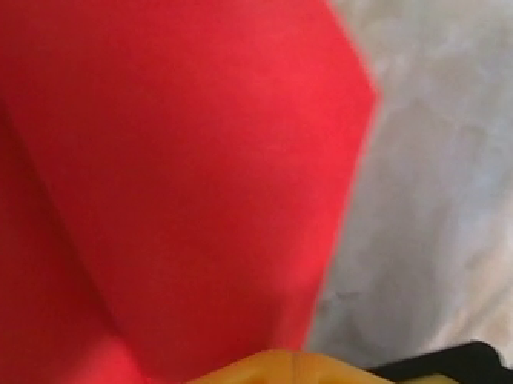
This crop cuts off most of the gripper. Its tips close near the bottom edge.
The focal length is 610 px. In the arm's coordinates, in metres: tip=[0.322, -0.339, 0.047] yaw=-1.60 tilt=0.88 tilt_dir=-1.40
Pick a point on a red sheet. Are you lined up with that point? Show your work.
Red sheet: at (99, 94)
Spot straight below the gripper: (239, 353)
Gap right in the picture: about -0.015 m
Gap up in the picture: about 0.045 m
Picture right, in the arm's axes = (cos(yaw), sin(yaw)) = (cos(-1.60), sin(-1.60)) = (-0.029, -1.000)
Picture up, in the arm's axes = (-sin(yaw), cos(yaw)) = (1.000, -0.029)
Move = gap right * picture right + gap up * picture up = -0.015 * (-0.029, -1.000) + 0.045 * (1.000, -0.029) = (0.045, 0.014) m
Target = tip + move = (0.322, -0.339) + (0.045, 0.014) = (0.367, -0.325) m
Distance to move = sqrt(0.045^2 + 0.014^2) = 0.047 m
Lined up (within 0.02 m)? 0.047 >= 0.02, so no
